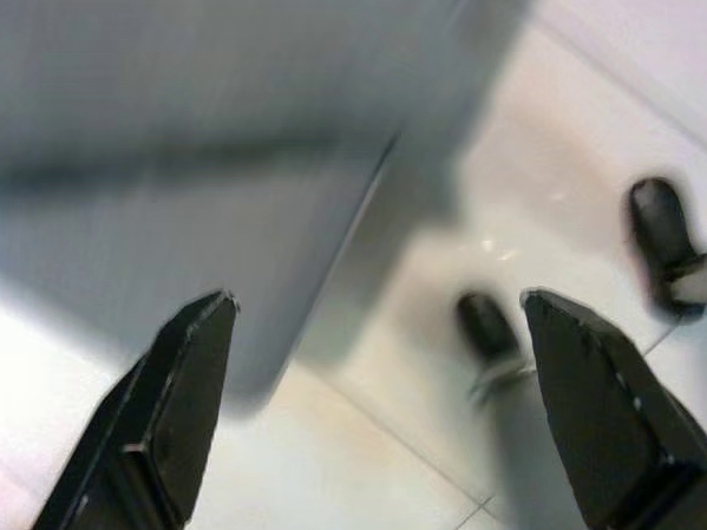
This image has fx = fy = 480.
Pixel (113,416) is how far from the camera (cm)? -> Approx. 7.3 cm.
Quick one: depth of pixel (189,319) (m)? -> Approx. 0.091 m.
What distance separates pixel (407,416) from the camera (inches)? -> Approx. 28.1 in.
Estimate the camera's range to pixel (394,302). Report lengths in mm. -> Approx. 689 mm.
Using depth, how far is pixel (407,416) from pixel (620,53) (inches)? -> Approx. 22.1 in.
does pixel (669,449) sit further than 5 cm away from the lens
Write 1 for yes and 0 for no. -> 1
